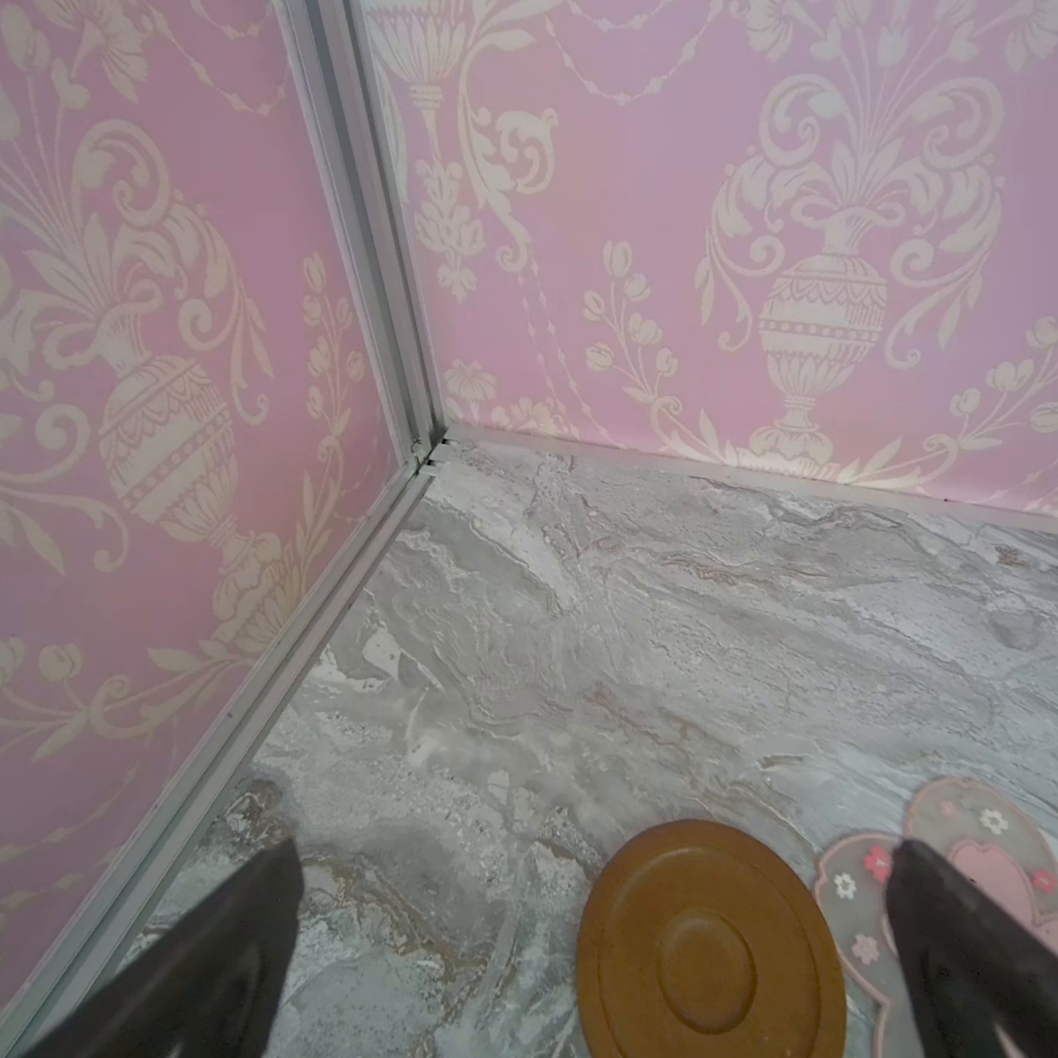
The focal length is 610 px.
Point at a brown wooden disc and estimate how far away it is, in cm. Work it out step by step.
Position in the image: (710, 982)
Edge pixels: (578, 949), (835, 949)
Span in pixels = 835 − 578 = 257 px
Real span ≈ 10.7 cm
Depth = focal length × real span / span in pixels = 610 × 10.7 / 257 = 25.4 cm
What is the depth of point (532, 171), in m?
0.407
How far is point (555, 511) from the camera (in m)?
0.451
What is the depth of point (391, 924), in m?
0.268
